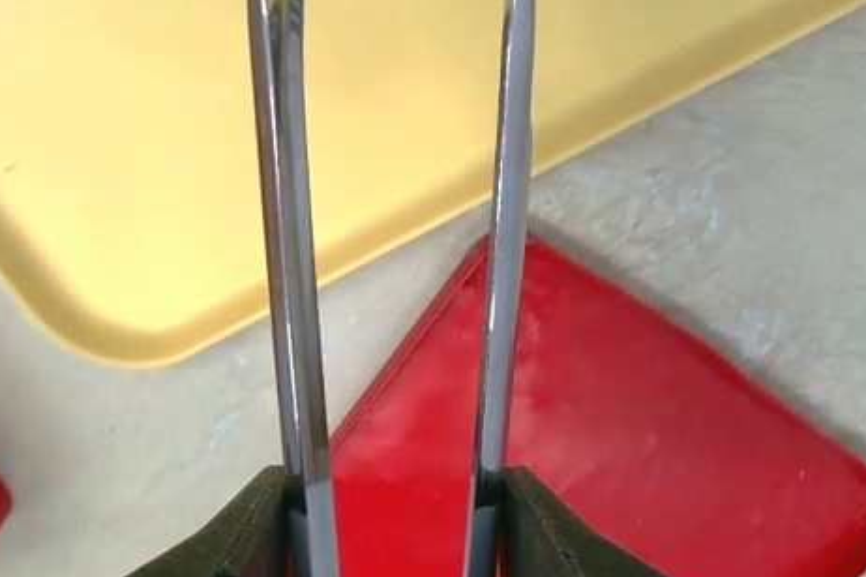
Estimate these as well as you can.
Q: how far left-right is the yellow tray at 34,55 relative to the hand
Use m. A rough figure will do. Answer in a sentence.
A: I'd say 0.10 m to the left.
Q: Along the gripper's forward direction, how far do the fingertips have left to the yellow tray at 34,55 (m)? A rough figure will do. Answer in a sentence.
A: It's 0.12 m.
